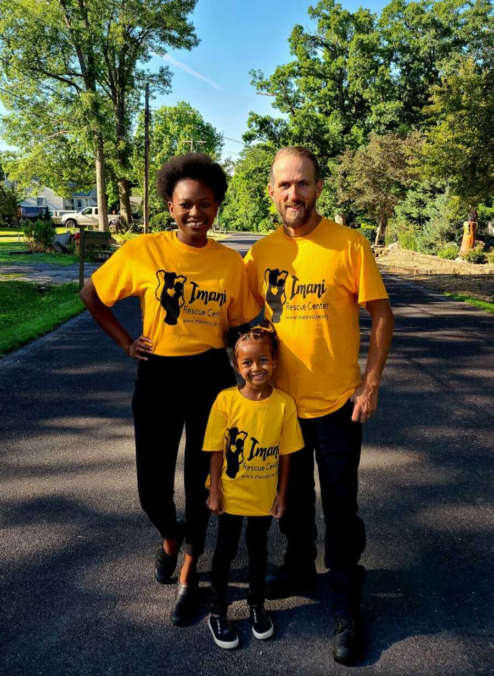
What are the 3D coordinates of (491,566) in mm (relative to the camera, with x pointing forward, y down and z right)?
(2832, 1273, 1365)

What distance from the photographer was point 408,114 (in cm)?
3934

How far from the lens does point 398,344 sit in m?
8.59

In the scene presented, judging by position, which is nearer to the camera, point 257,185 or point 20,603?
point 20,603

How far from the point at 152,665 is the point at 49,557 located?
1005 mm

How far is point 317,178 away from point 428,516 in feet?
7.68

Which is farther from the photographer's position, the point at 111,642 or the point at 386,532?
the point at 386,532

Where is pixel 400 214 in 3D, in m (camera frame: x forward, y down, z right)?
(28.92, -7.02, 8.74)

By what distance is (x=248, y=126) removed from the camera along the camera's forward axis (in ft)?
136

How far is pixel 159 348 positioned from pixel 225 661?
1.39m

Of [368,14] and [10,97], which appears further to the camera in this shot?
[368,14]

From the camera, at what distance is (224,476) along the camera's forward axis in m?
2.37

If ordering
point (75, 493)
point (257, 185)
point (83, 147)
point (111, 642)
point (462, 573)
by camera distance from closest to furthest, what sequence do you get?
point (111, 642)
point (462, 573)
point (75, 493)
point (83, 147)
point (257, 185)

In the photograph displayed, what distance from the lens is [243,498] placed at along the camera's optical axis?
2322mm

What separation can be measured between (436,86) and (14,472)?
53.2ft

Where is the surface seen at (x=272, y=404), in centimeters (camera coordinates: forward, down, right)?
(232, 30, 12)

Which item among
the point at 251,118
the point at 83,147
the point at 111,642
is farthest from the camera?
the point at 251,118

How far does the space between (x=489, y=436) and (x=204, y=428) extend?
3.39 m

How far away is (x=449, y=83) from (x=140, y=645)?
49.0ft

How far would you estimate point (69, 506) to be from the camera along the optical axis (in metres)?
3.38

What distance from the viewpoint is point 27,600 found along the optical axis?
8.18ft

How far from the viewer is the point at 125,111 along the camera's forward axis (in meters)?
33.6

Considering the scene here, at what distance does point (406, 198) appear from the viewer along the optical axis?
29188mm
